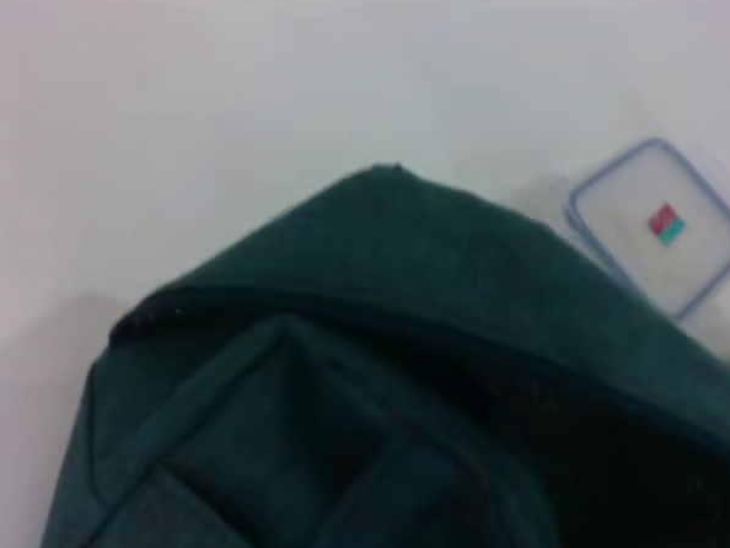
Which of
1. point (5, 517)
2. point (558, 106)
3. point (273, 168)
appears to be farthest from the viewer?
point (558, 106)

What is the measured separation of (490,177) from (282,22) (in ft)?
0.530

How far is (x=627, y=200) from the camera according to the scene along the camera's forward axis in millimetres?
532

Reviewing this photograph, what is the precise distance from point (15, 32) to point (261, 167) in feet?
0.440

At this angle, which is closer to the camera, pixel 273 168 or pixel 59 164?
pixel 59 164

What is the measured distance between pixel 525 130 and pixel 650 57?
0.201 metres

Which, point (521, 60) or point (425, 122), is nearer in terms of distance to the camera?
point (425, 122)

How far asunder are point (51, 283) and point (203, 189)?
9.1 centimetres

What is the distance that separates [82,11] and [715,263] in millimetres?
444

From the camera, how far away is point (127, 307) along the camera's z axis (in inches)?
12.82

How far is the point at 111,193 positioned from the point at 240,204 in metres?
0.063

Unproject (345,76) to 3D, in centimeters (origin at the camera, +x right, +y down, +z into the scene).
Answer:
(-1.2, -12.2, 46.4)

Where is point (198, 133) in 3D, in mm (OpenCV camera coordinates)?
(-87, -73, 393)

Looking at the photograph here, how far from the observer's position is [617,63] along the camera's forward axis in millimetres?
617

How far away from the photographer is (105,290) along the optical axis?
32.5 cm

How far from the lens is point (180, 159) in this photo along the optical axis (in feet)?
1.244

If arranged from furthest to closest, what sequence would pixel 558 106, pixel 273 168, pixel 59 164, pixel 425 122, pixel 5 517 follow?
pixel 558 106, pixel 425 122, pixel 273 168, pixel 59 164, pixel 5 517

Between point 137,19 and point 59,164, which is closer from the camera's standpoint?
point 59,164

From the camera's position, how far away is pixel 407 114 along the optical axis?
1.555ft

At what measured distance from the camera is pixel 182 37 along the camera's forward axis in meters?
0.419

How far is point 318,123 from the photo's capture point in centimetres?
43.5

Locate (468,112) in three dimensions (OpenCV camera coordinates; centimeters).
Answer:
(6.9, -10.8, 50.3)

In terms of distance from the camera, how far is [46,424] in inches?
11.33
